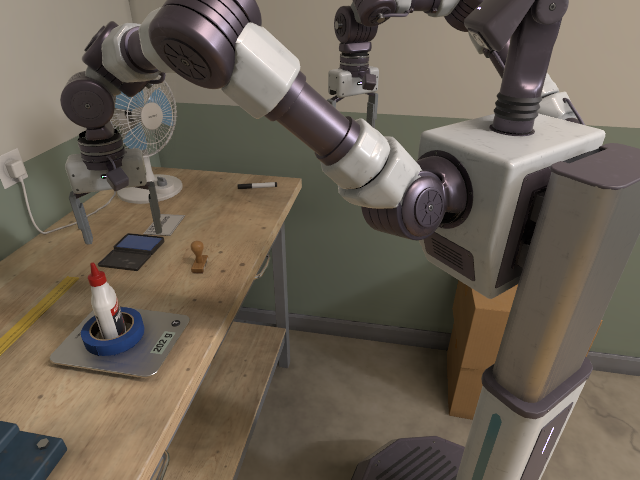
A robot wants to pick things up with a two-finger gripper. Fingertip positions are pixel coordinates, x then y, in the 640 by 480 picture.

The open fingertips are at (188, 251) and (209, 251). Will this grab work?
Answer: Yes

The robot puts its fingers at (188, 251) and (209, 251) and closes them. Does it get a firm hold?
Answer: Yes

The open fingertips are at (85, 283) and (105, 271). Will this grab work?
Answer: Yes

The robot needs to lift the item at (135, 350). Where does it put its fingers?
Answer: [[84, 288], [109, 267]]

